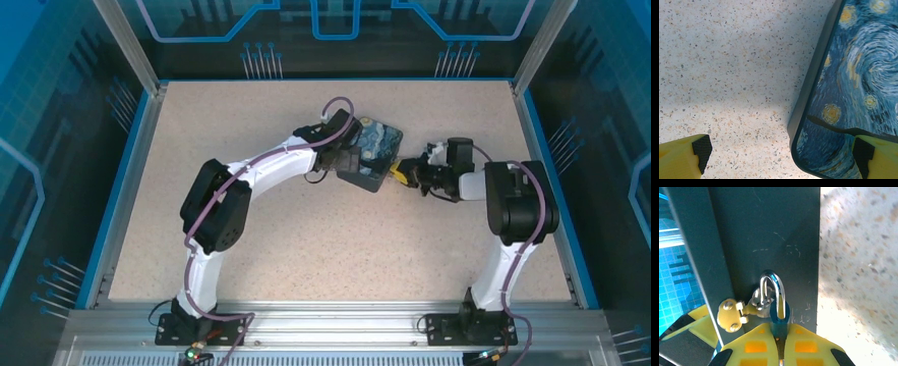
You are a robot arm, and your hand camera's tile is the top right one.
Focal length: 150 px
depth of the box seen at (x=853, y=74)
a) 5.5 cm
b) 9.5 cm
b
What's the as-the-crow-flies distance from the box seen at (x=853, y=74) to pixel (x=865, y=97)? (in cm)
1.7 cm.
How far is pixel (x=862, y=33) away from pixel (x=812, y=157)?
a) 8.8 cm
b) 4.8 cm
a
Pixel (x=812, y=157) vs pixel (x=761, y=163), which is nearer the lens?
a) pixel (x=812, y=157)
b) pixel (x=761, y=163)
a
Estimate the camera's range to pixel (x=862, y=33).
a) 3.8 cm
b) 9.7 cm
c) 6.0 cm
b
